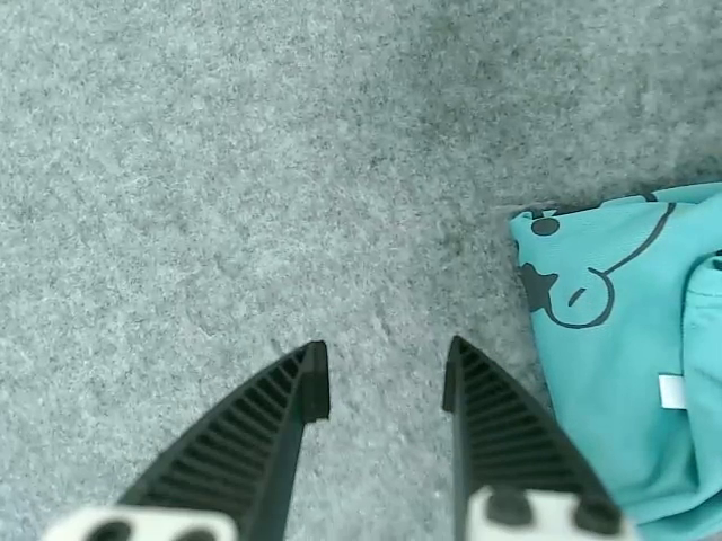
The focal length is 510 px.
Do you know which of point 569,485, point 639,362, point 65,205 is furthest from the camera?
point 65,205

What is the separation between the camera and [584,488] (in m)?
0.08

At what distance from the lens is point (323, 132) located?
0.23 meters

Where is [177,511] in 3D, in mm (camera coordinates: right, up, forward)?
(-27, -38, 79)

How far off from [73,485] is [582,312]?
0.855 ft

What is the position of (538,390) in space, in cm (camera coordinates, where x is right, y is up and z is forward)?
(9.2, -6.1, 25.2)

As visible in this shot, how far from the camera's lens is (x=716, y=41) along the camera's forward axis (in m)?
0.20

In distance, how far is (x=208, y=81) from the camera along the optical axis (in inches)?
8.89

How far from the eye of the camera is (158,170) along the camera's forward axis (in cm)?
23.6

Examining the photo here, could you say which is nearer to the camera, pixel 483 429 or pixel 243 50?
pixel 483 429

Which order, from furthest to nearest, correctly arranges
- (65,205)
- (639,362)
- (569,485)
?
1. (65,205)
2. (639,362)
3. (569,485)

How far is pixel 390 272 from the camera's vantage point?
0.789 ft

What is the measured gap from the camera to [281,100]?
0.23 m

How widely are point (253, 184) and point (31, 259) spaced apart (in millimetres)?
114

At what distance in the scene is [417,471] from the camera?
25.7 cm

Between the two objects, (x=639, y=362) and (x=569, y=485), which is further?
(x=639, y=362)

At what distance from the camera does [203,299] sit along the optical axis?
0.810 feet

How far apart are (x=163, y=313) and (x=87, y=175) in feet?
0.24

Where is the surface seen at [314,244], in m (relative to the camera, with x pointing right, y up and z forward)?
(-0.017, 0.010, 0.240)

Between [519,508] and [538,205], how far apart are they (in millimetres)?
178

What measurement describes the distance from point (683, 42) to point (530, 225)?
0.318 feet

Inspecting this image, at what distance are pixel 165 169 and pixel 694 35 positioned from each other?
0.23 meters
